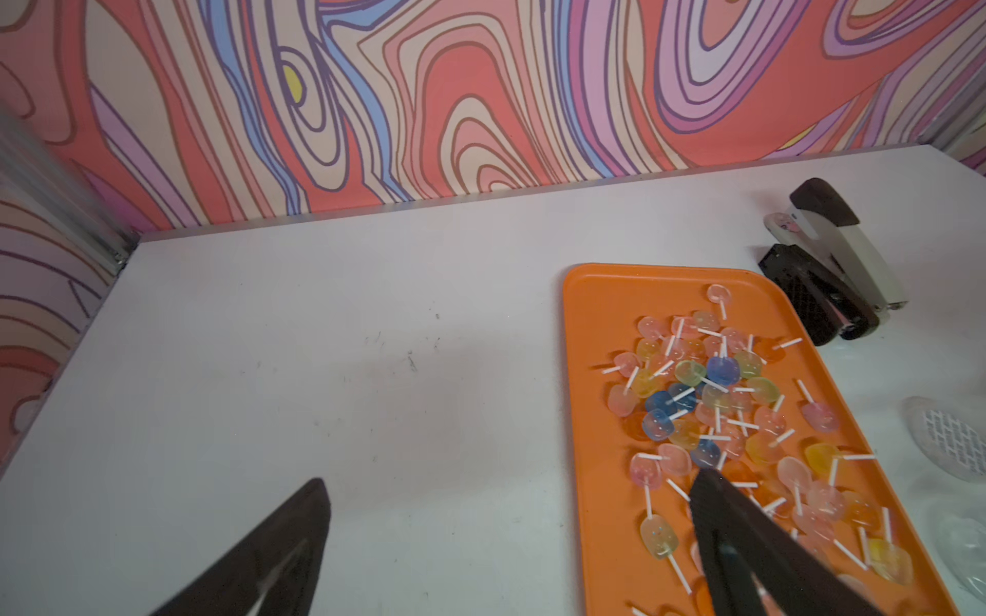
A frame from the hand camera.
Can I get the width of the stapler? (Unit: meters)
About 0.093 meters.
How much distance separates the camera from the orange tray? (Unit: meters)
About 0.355 meters.
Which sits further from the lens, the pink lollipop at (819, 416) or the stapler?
The stapler.
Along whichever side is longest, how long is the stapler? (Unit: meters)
About 0.160 meters.
